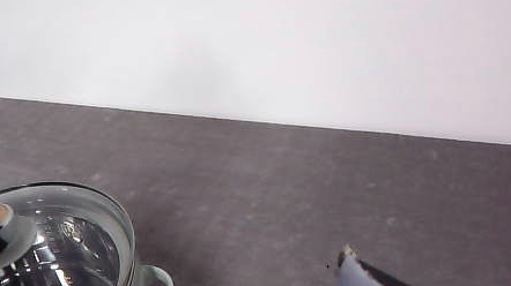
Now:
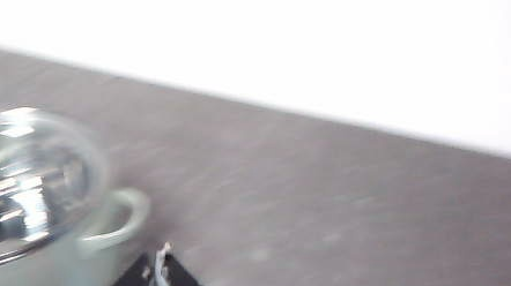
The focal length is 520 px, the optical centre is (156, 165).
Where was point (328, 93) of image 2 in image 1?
[338, 104]
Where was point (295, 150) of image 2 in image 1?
[313, 170]
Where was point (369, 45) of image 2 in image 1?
[373, 54]
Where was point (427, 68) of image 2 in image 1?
[435, 70]
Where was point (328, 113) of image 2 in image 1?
[340, 123]
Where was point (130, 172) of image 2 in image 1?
[152, 218]
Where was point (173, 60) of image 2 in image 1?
[176, 89]
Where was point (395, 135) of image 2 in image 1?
[412, 138]
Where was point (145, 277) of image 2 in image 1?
on the gripper
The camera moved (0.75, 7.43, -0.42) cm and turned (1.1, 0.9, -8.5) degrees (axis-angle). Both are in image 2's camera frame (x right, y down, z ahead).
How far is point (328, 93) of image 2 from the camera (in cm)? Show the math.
In image 1: (338, 104)
Lens distortion: small
Without the rotation = (338, 104) rotated by (-1.1, -0.9, 8.5) degrees = (335, 141)
Parallax in y = 141 - 93 = 48 px
Pixels from centre = 141 - 165 = -24 px
Depth = (focal length * move down - pixels from centre * move ahead) / parallax = (520 * 7.43 - (-24) * (-0.42)) / 48 = (3863.6 - 10.08) / 48 = 3853.52 / 48 = 80.3 cm
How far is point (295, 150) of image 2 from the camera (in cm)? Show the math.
In image 1: (313, 170)
Lens distortion: small
Without the rotation = (313, 170) rotated by (-1.1, -0.9, 8.5) degrees = (301, 202)
Parallax in y = 202 - 150 = 52 px
Pixels from centre = 202 - 165 = 37 px
Depth = (focal length * move down - pixels from centre * move ahead) / parallax = (520 * 7.43 - 37 * (-0.42)) / 52 = (3863.6 - (-15.54)) / 52 = 3879.14 / 52 = 74.6 cm
